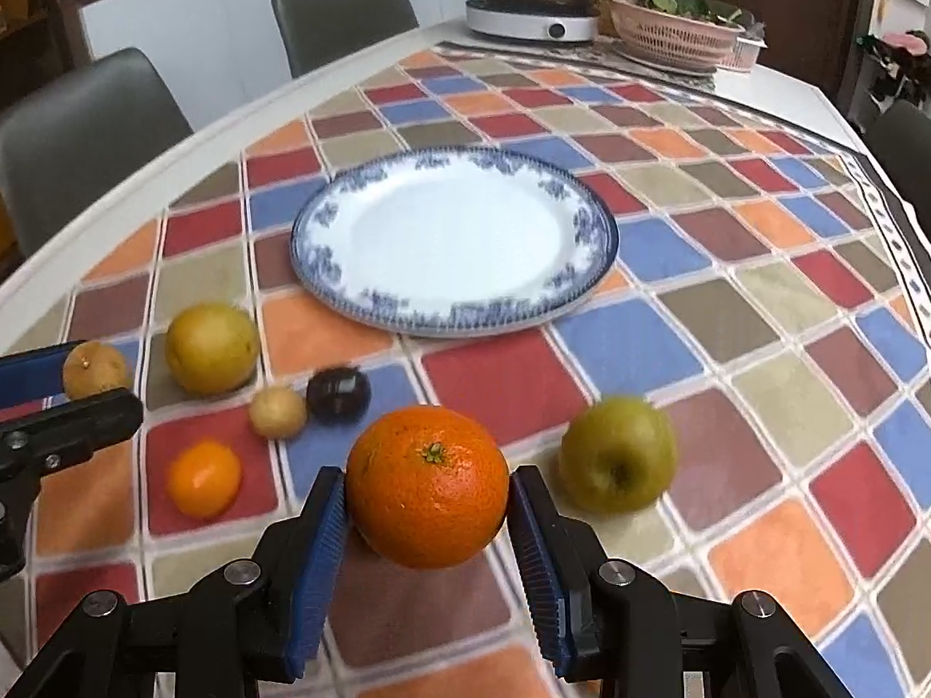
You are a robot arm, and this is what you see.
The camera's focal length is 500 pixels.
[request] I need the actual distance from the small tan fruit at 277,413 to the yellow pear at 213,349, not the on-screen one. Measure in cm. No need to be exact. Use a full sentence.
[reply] The estimated distance from the yellow pear at 213,349 to the small tan fruit at 277,413 is 5 cm.
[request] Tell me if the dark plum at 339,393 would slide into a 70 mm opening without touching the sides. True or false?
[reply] True
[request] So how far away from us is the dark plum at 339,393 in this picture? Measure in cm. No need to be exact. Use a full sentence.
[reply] The dark plum at 339,393 lies at roughly 22 cm from the camera.
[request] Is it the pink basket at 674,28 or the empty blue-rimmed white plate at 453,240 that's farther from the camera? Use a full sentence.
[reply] Depth comparison of the pink basket at 674,28 and the empty blue-rimmed white plate at 453,240: the farther is the pink basket.
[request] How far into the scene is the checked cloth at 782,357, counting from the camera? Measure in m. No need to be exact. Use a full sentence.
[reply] The estimated depth of the checked cloth at 782,357 from the camera is 0.25 m.
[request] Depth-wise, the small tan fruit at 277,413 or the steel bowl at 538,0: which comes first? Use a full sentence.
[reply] In the depth comparison of the small tan fruit at 277,413 and the steel bowl at 538,0, the closer one is the small tan fruit.
